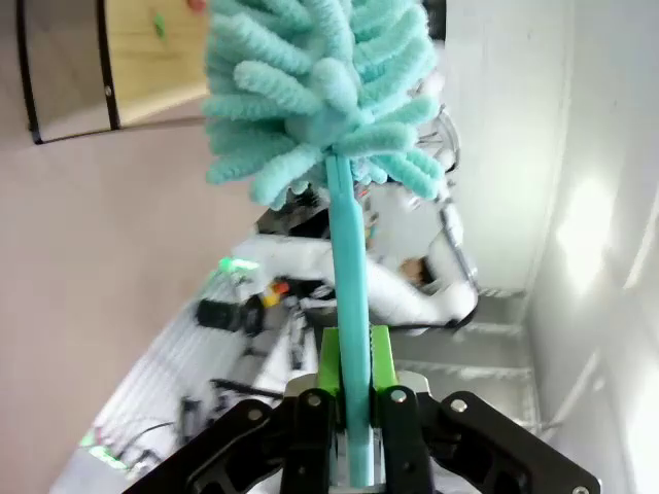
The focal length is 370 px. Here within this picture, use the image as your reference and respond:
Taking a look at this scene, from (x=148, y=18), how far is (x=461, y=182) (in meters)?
3.74

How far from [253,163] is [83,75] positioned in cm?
43.9

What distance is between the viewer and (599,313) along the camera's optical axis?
7.175 feet

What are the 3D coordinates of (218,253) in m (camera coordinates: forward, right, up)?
(0.786, -0.243, -0.001)

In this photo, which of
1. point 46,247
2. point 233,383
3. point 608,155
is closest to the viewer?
point 46,247

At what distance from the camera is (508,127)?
10.456 feet

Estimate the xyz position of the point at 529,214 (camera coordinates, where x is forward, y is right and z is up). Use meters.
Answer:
(3.547, 2.092, 0.405)

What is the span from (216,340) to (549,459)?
1.08m

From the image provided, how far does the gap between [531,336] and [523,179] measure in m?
1.69

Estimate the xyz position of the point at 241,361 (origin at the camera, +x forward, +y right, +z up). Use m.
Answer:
(1.197, -0.301, -0.365)

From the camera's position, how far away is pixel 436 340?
375.5 centimetres

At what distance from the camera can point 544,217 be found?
3.49 meters

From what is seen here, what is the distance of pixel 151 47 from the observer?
29.5 cm

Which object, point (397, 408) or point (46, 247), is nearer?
point (397, 408)

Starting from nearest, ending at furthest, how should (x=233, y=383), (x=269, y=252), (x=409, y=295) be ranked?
(x=233, y=383) → (x=409, y=295) → (x=269, y=252)

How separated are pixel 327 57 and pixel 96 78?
46.3 centimetres

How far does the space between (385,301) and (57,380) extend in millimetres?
808

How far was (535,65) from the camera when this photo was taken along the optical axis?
2.78 metres

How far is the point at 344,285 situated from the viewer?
11.3cm

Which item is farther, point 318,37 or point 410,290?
point 410,290

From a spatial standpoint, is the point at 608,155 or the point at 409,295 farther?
the point at 608,155

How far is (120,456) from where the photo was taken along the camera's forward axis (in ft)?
2.04

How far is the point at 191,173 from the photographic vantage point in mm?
655
